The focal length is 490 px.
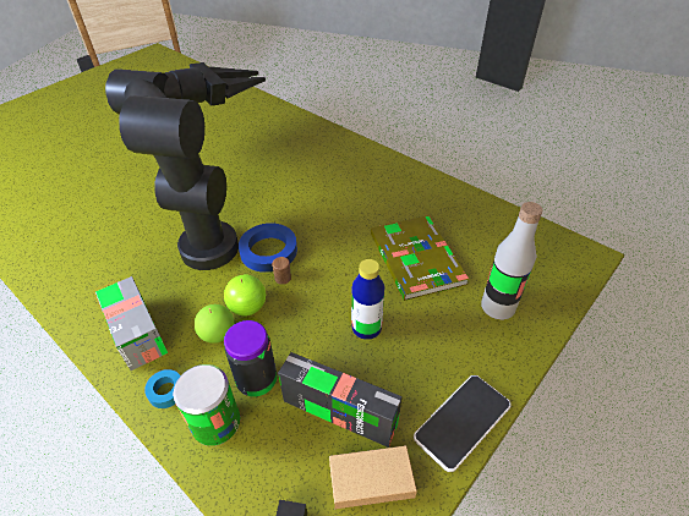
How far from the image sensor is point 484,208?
3.538ft

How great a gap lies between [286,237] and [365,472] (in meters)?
0.480

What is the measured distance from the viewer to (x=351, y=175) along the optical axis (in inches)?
45.88

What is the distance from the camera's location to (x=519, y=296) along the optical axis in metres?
0.837

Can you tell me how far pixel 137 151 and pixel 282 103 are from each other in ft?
2.353

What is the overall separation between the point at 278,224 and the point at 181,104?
1.146 feet

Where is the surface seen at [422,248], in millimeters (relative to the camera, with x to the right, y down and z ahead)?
(154, -18, 973)

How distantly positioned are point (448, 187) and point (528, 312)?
36.5cm

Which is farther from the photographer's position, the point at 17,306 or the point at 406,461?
the point at 17,306

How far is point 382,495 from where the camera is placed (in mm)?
650

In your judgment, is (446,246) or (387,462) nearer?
(387,462)

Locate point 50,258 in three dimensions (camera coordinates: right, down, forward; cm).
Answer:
(-59.7, 0.1, 98.8)

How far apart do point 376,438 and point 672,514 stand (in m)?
1.216

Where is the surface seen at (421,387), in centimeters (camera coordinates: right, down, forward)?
(12.2, 20.4, 78.6)

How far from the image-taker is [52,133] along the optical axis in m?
1.309

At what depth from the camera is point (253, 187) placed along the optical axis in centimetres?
113.8

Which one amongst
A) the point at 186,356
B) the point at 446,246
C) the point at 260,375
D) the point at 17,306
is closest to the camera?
the point at 260,375

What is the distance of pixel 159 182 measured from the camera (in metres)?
0.844

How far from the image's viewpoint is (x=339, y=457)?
2.242 feet

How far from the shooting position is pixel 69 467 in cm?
151.4

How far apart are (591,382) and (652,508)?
398 mm

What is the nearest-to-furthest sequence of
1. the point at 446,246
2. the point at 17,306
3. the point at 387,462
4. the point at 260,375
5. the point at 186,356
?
the point at 387,462, the point at 260,375, the point at 186,356, the point at 446,246, the point at 17,306
